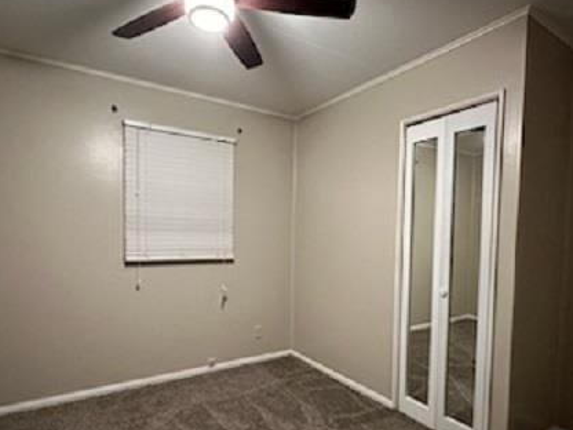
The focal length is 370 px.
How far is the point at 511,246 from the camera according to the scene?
2021 millimetres

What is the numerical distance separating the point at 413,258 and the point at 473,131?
0.92 m

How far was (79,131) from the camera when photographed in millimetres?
2819

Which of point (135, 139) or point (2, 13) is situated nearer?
point (2, 13)

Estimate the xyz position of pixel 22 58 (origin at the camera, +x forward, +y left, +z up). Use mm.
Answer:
(2655, 1844, 1076)

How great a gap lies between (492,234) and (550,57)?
1088 mm

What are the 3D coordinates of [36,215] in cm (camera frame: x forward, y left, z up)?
(263, 180, -2)

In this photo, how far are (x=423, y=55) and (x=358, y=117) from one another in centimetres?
71

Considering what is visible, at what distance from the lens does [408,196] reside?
269 centimetres

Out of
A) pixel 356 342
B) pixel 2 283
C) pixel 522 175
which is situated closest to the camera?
pixel 522 175

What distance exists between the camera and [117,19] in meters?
2.24

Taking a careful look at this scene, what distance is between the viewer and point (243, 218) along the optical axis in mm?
3558

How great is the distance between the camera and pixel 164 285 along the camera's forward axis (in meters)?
3.12

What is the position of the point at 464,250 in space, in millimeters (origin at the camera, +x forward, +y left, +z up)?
(2327, -1133, -233)

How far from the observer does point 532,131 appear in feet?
6.91

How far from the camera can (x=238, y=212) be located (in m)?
3.53

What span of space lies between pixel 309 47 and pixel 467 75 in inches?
39.3

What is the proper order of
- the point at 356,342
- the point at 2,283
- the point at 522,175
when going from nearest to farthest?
1. the point at 522,175
2. the point at 2,283
3. the point at 356,342

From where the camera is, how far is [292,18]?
2.16 metres

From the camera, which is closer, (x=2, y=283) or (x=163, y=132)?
(x=2, y=283)

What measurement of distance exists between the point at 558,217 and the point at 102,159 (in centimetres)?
323

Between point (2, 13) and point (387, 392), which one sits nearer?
point (2, 13)

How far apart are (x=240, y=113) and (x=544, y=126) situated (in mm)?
2419
